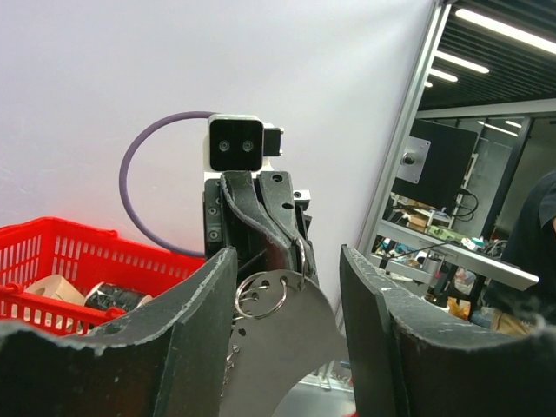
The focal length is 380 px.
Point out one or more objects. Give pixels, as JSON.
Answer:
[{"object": "thin metal ring", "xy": [261, 296]}]

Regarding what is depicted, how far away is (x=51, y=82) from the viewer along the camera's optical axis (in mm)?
778

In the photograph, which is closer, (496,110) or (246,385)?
(246,385)

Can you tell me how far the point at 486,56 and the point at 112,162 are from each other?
180.15 inches

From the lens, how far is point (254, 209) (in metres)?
0.23

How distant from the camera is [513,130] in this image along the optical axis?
16.814 ft

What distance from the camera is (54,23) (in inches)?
29.67

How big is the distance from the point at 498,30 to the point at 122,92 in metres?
3.67

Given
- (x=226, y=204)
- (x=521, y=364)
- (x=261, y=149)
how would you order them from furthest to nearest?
1. (x=261, y=149)
2. (x=226, y=204)
3. (x=521, y=364)

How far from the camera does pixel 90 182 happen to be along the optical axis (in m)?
0.83

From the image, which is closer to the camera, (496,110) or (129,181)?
(129,181)

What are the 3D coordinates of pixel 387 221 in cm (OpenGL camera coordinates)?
(28.9, -3.6, -98.3)

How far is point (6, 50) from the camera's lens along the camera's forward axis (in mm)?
758

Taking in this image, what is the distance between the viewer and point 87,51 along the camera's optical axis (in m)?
0.77

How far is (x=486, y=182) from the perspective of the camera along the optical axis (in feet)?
17.45

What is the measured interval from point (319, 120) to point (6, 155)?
0.67 m

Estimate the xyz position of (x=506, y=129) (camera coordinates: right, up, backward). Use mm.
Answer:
(3274, 1126, -5203)

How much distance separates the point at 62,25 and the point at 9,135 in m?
0.25
